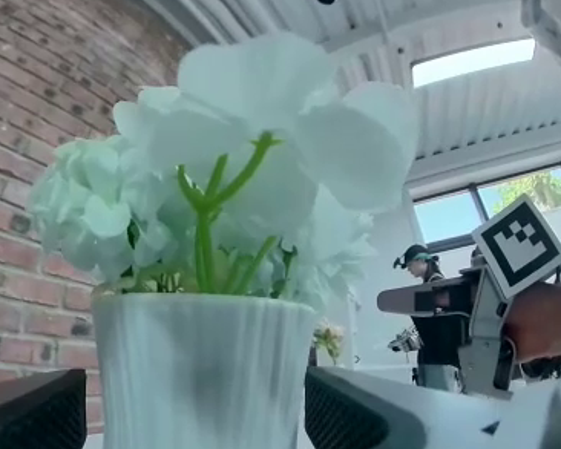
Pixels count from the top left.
**What's the camera depth reading for point (48, 319)?**
About 257mm.

**I want to know how far point (127, 86) is from point (34, 232).**
Roughly 598mm in a straight line.

**quick check: point (127, 86) or point (9, 212) closer to cam?**
Point (9, 212), it seems.

**depth check: point (383, 317) beyond point (60, 296)? Yes or no?**
Yes

**Does the gap between the lens and point (34, 232) exceed 100mm? Yes or no?**
Yes

**How far apart are point (60, 296) and point (48, 319) in real space, point to point?**
Estimated: 53mm.

